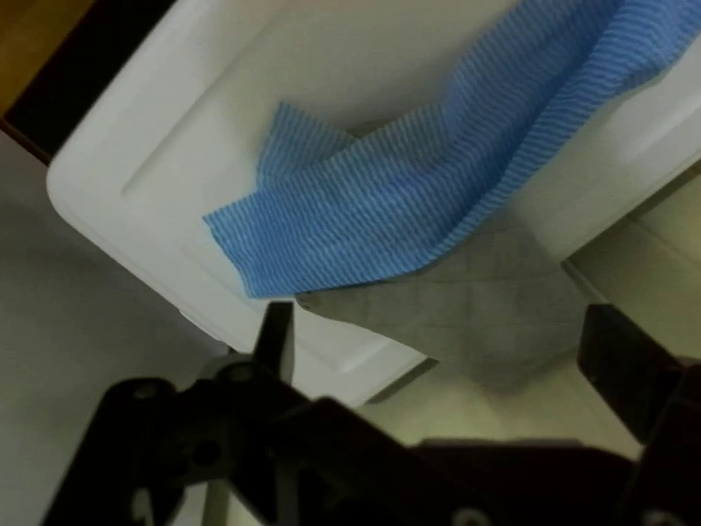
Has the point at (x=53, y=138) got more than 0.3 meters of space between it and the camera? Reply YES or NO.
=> YES
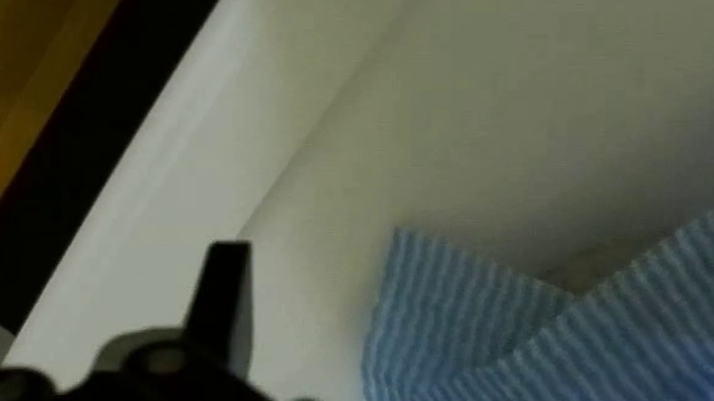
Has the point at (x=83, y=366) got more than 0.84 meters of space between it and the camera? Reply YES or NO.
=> NO
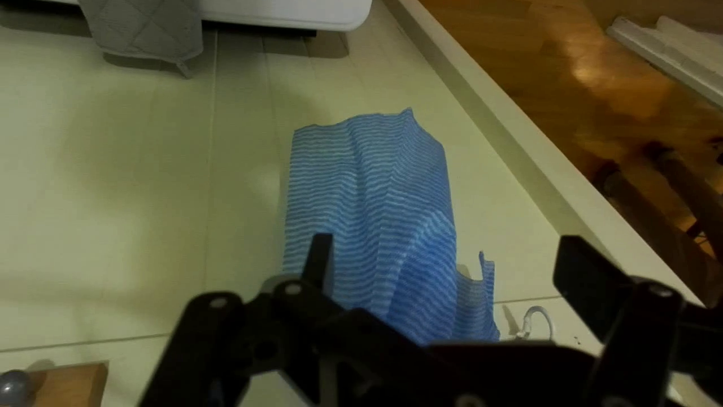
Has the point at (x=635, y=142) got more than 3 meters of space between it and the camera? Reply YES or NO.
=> NO
